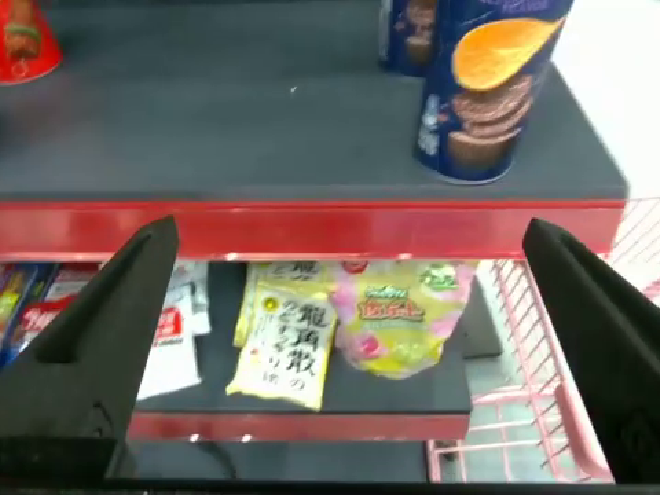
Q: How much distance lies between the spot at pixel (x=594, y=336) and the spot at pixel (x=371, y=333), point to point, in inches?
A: ~20.1 inches
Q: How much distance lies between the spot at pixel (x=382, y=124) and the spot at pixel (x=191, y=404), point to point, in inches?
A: ~19.0 inches
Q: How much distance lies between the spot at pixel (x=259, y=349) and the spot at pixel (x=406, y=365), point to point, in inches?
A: ~8.1 inches
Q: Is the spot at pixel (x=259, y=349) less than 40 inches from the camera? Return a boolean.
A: true
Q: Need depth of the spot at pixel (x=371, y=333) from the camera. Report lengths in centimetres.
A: About 59.8 centimetres from the camera.
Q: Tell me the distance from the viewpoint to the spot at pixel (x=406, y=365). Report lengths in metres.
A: Roughly 0.626 metres from the viewpoint.
